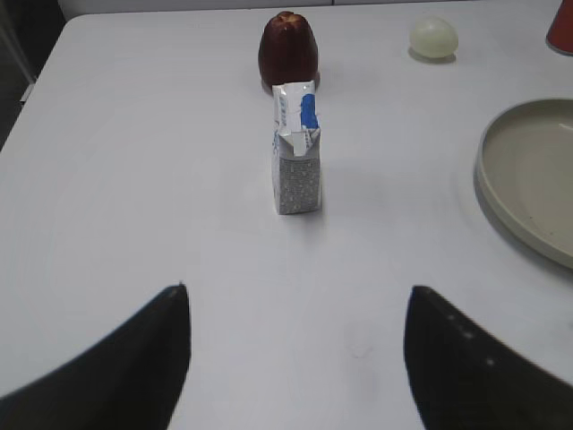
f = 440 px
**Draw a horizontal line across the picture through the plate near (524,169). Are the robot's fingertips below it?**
yes

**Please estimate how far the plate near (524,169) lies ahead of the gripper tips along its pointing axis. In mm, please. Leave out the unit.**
336

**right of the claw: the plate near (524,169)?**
yes

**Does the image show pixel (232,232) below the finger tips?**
no

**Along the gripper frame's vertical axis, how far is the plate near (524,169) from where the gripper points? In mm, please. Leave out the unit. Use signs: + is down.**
55

